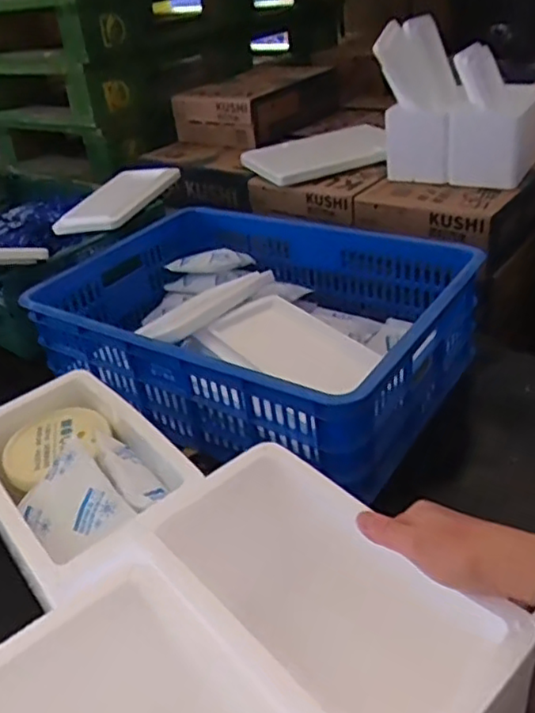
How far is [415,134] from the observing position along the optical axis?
1214 millimetres

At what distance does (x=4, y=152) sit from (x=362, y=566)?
5.654 ft

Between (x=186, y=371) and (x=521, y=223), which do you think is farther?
(x=521, y=223)

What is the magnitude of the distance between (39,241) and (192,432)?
67.1 centimetres

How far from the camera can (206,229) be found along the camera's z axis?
1.150 m

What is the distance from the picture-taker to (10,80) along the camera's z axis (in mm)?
1677

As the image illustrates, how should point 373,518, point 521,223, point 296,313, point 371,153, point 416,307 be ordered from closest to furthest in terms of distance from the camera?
point 373,518 → point 296,313 → point 416,307 → point 521,223 → point 371,153

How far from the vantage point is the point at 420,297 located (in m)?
1.010

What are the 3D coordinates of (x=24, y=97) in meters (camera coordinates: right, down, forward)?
(-0.661, -0.703, 1.680)

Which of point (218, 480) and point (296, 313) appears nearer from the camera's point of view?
point (218, 480)

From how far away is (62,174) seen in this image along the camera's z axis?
1769 millimetres

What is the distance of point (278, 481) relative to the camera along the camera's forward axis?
58.2 centimetres

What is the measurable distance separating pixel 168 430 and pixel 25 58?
3.989 feet

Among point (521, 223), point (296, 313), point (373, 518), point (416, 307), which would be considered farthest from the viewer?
point (521, 223)

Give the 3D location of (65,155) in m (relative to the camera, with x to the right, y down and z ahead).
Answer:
(-0.557, -0.554, 1.713)

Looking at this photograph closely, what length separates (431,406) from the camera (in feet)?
2.974

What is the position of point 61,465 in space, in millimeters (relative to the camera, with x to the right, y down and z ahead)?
(-210, 111, 647)

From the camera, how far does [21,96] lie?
1.685 meters

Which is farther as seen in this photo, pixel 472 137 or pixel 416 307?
pixel 472 137

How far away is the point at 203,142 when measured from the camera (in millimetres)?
1592

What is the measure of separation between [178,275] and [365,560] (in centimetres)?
72.7

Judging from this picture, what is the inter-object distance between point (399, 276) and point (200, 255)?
36.8 centimetres

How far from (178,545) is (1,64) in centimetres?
158.5
